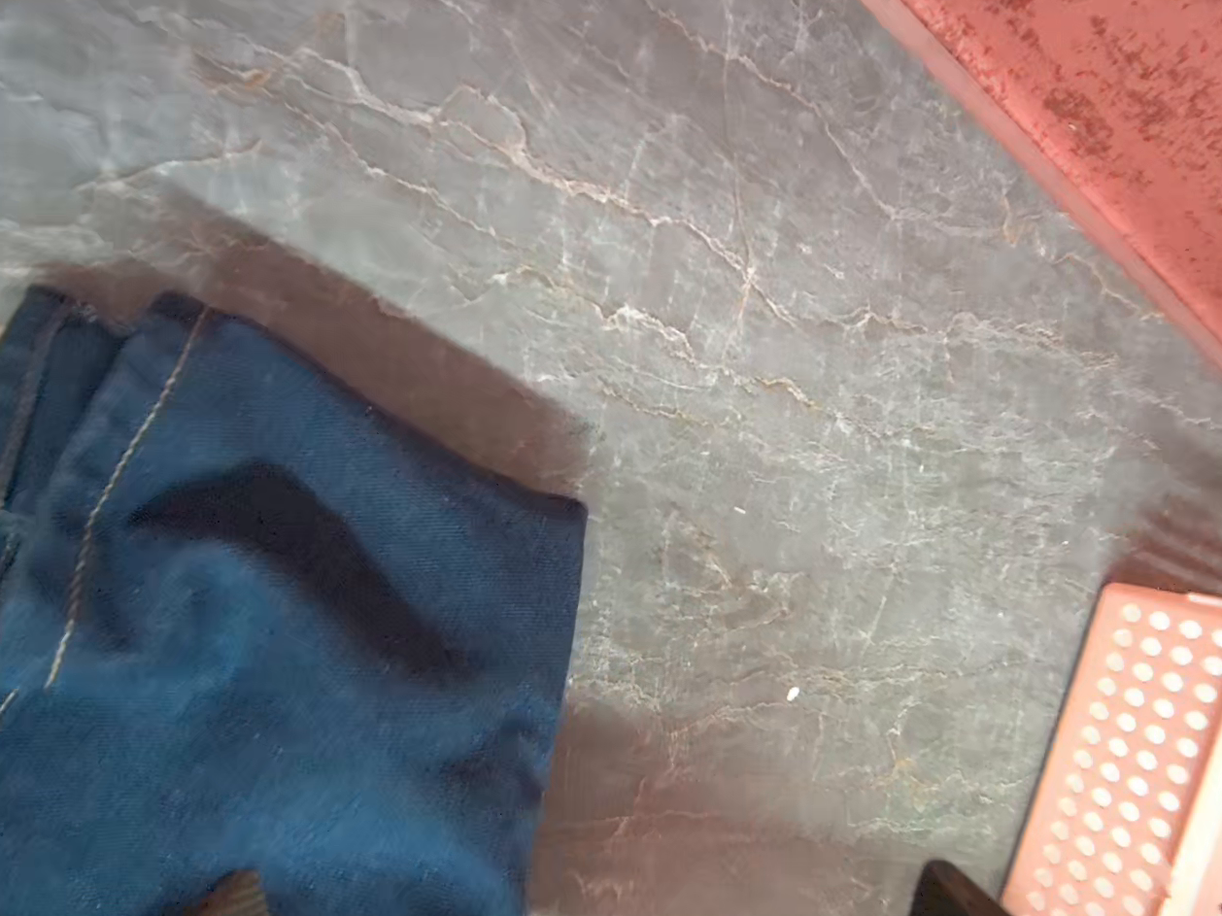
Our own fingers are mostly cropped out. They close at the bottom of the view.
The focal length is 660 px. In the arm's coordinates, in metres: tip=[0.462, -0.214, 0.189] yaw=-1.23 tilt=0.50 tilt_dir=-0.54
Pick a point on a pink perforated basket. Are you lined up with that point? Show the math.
Pink perforated basket: pixel (1200, 797)
Going straight down, the gripper lands at: (433, 630)
Error right in the picture ≈ 0.385 m
Error up in the picture ≈ -0.123 m
Picture right, in the arm's axes = (cos(yaw), sin(yaw)) = (cos(-1.23), sin(-1.23)) = (0.334, -0.942)
Picture up, in the arm's axes = (-sin(yaw), cos(yaw)) = (0.942, 0.334)
Move = error right × picture right + error up × picture up = 0.385 × (0.334, -0.942) + (-0.123) × (0.942, 0.334) = (0.013, -0.404) m
Target = tip + move = (0.462, -0.214) + (0.013, -0.404) = (0.475, -0.618) m
Length of the move = √(0.013² + (-0.404)²) = 0.404 m
Lined up (within 0.02 m)? 0.404 ≥ 0.02, so no
